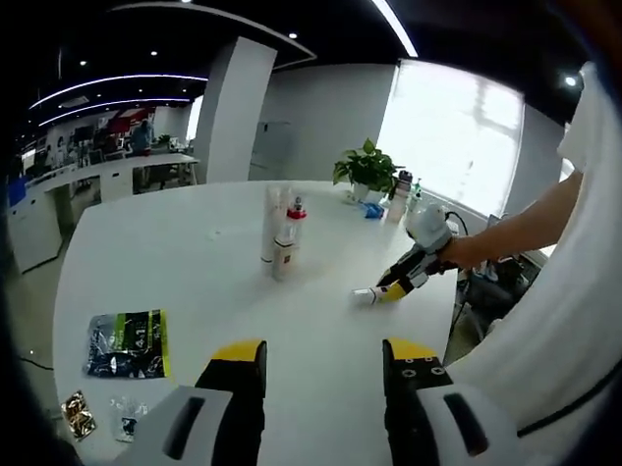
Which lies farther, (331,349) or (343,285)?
(343,285)

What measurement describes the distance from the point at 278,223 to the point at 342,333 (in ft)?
0.720

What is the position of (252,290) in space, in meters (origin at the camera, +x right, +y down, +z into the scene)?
(-0.107, 0.103, 0.355)

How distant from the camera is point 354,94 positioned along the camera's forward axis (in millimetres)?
2378

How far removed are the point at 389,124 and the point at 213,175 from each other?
237.6cm

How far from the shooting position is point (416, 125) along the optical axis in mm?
2030

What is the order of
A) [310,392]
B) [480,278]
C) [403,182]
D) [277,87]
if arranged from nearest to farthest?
[310,392] → [403,182] → [480,278] → [277,87]

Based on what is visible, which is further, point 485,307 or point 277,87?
point 277,87

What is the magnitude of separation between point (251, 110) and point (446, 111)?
98.81 inches

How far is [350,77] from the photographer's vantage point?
2.337 metres

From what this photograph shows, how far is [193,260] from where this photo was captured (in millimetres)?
394

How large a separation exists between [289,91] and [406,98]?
1.957 metres

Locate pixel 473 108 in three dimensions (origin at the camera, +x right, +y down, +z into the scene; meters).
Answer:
(1.840, -1.511, 1.526)

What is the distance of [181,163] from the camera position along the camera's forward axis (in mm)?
1865

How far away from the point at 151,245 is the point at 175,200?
1.208ft

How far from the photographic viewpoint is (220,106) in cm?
210.5

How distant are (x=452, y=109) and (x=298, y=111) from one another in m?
2.274

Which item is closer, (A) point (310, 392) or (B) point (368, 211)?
(A) point (310, 392)

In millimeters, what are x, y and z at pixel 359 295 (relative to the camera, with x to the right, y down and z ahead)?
(88, 116, 364)

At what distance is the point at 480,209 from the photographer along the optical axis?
1.752 meters

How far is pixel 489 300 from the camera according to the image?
111.9cm

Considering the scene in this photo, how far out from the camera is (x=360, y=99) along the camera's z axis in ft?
7.705

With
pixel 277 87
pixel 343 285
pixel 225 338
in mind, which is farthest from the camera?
pixel 277 87
